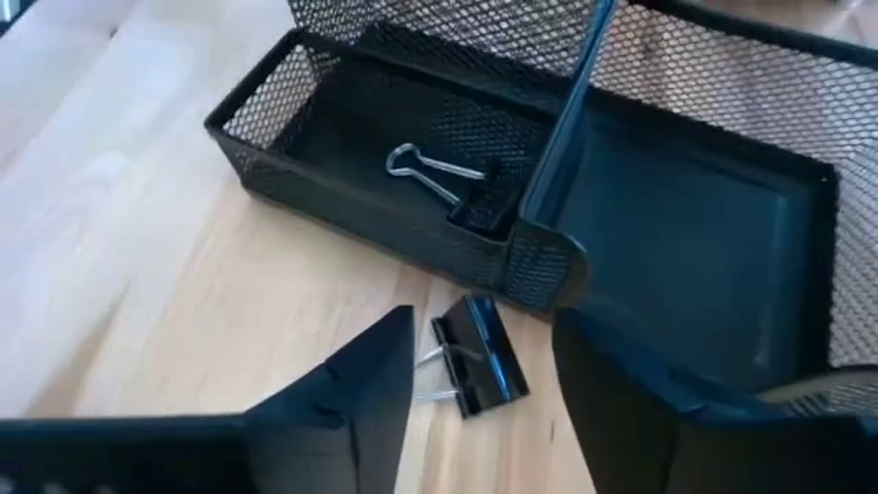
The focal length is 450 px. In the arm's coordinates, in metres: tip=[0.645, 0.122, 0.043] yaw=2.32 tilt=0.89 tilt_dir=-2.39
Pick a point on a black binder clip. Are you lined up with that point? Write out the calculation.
Black binder clip: at (473, 349)
Going straight down, the gripper lands at: (482, 361)
Error right in the image: about -0.002 m
Error up in the image: about 0.003 m
Image right, in the arm's axes = (cos(yaw), sin(yaw)) = (cos(2.32), sin(2.32)) = (-0.681, 0.732)
Image up, in the arm's axes = (-sin(yaw), cos(yaw)) = (-0.732, -0.681)
Move = error right * image right + error up * image up = -0.002 * (-0.681, 0.732) + 0.003 * (-0.732, -0.681) = (-0.001, -0.004) m
Target = tip + move = (0.645, 0.122) + (-0.001, -0.004) = (0.644, 0.118) m
Length of the move = sqrt((-0.001)^2 + (-0.004)^2) = 0.004 m
Lined up (within 0.02 m)? 0.004 < 0.02, so yes
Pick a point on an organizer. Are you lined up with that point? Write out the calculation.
Organizer: at (675, 162)
Going straight down, the gripper lands at: (482, 361)
Error right in the image: about 0.079 m
Error up in the image: about 0.077 m
Image right, in the arm's axes = (cos(yaw), sin(yaw)) = (cos(2.32), sin(2.32)) = (-0.681, 0.732)
Image up, in the arm's axes = (-sin(yaw), cos(yaw)) = (-0.732, -0.681)
Move = error right * image right + error up * image up = 0.079 * (-0.681, 0.732) + 0.077 * (-0.732, -0.681) = (-0.110, 0.005) m
Target = tip + move = (0.645, 0.122) + (-0.110, 0.005) = (0.535, 0.127) m
Length of the move = sqrt((-0.110)^2 + 0.005^2) = 0.110 m
Lined up (within 0.02 m)? 0.110 >= 0.02, so no
